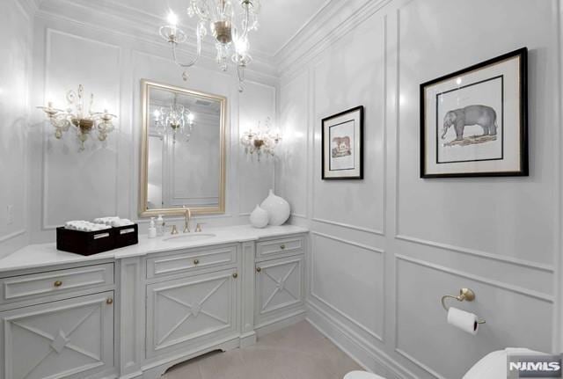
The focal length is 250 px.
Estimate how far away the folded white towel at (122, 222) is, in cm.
188.7
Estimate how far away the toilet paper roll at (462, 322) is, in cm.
125.6
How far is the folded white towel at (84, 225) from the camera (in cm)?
172.1
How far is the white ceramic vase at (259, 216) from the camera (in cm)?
265.4
